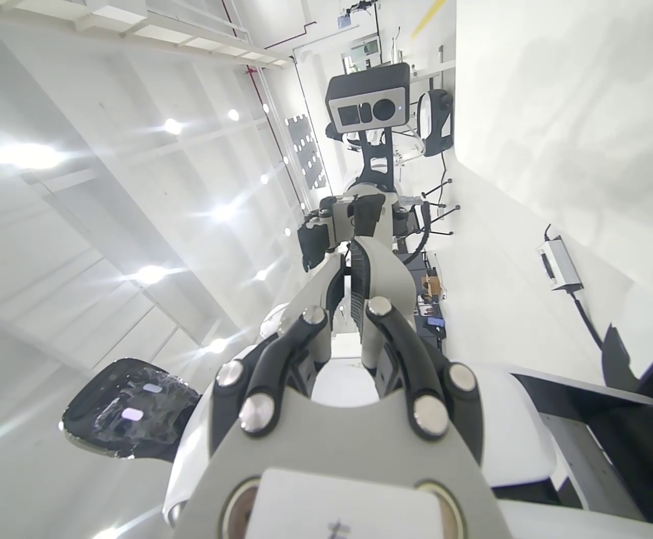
pixel column 88, row 252 z-depth (feet)	8.5
depth at pixel column 104, row 287 (feet)	8.8
line length pixel column 144, row 24 to pixel column 88, row 252 (feet)	9.9
closer to camera (pixel column 208, row 345 vs pixel column 371, row 17)	pixel column 208, row 345
estimated 3D distance, pixel column 109, row 476 to pixel column 371, row 17 (feet)	27.9
distance pixel column 614, row 384 to pixel column 104, row 287 (feet)	14.0
pixel column 614, row 384 camera depth (feet)	2.8
pixel column 144, row 24 camera range (feet)	9.7
